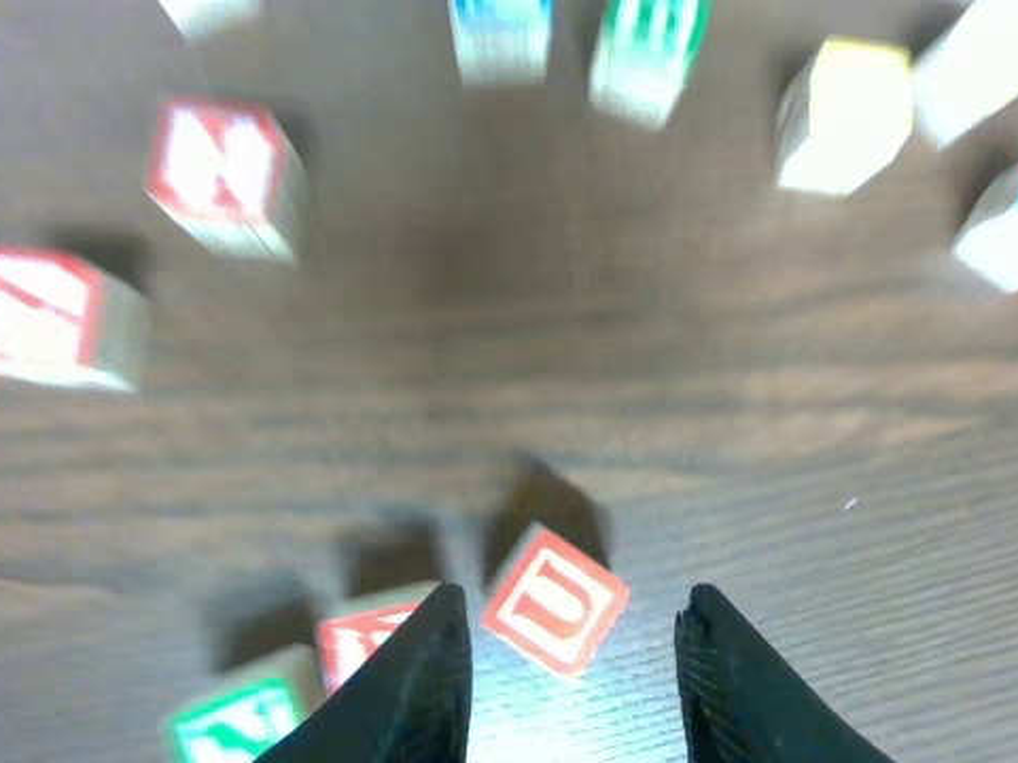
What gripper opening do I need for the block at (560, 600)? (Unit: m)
Around 0.033 m

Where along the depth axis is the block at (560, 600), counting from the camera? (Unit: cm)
Around 18.7 cm

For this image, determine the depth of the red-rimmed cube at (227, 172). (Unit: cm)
Around 18.6 cm

